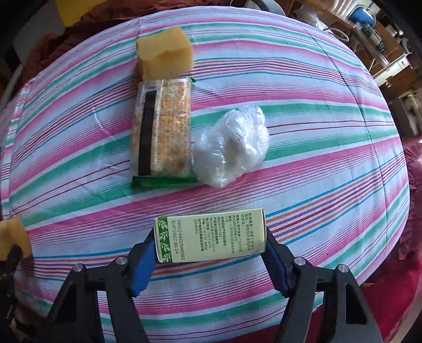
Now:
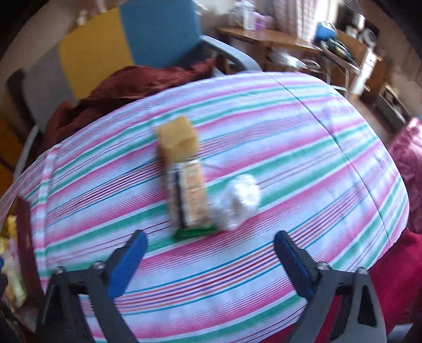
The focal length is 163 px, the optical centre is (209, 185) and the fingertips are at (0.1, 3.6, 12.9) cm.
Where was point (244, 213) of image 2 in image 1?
[243, 164]
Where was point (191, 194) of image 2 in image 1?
[165, 123]
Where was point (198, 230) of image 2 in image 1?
[169, 179]
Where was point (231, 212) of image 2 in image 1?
[223, 158]
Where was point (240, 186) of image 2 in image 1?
[244, 120]
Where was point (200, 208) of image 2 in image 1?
[175, 145]
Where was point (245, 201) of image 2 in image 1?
[247, 145]
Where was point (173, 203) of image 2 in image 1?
[137, 134]
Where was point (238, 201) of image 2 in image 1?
[236, 144]
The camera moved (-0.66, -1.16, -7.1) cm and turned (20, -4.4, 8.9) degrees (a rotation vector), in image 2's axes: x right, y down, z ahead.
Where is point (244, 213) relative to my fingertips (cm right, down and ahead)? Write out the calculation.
In image 1: (243, 164)
Lens distortion: small
Without the rotation = (243, 164) rotated by (-20, 4.4, -8.9) degrees = (258, 215)
Disparity in x = 258 - 244 = 14 px
Pixels from centre = 258 - 209 = 49 px
Depth = (focal length * move right - pixels from centre * move ahead) / disparity = (163 * (-0.66) - 49 * (-7.1)) / 14 = (-107.58 - (-347.9)) / 14 = 240.32 / 14 = 17.2 cm
Right of the camera ~ 3.8 cm
Down from the camera ~ 3.1 cm
From the fingertips = (right, down, depth) - fingertips = (3.8, 3.1, 17.2) - (0.1, 3.6, 12.9) = (3.7, -0.5, 4.3) cm
Between the fingers? no
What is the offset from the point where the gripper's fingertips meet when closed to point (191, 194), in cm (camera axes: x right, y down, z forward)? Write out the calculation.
In image 1: (165, 123)
Lens distortion: too large to triangulate
Estimated depth ~ 20.4 cm
Right of the camera = (x - centre x) * depth / focal length = (191 - 209) * 20.4 / 163 = -2.3 cm
Down from the camera = (y - centre y) * depth / focal length = (194 - 185) * 20.4 / 163 = 1.1 cm
From the fingertips = (right, down, depth) - fingertips = (-2.3, 1.1, 20.4) - (0.1, 3.6, 12.9) = (-2.4, -2.5, 7.5) cm
Between the fingers? no
